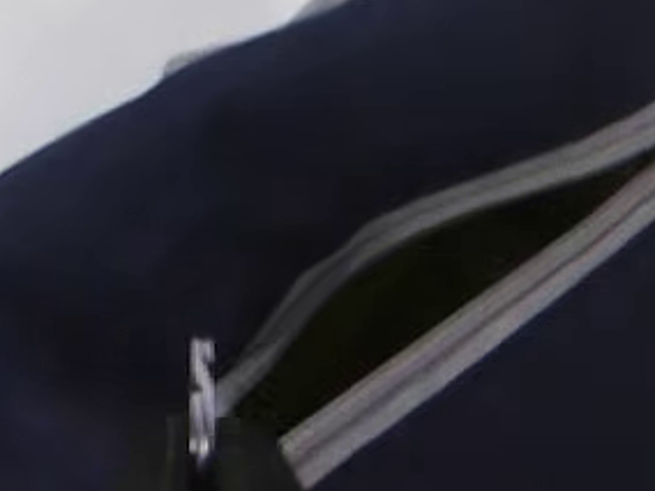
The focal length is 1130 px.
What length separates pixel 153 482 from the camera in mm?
100

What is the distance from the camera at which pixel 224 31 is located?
470 mm

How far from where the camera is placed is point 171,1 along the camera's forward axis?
484 millimetres

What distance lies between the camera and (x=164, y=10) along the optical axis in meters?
0.483

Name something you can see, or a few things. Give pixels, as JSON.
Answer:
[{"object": "zipper", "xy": [550, 224]}]

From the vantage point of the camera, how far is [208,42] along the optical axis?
469 millimetres

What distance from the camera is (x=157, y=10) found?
19.06 inches
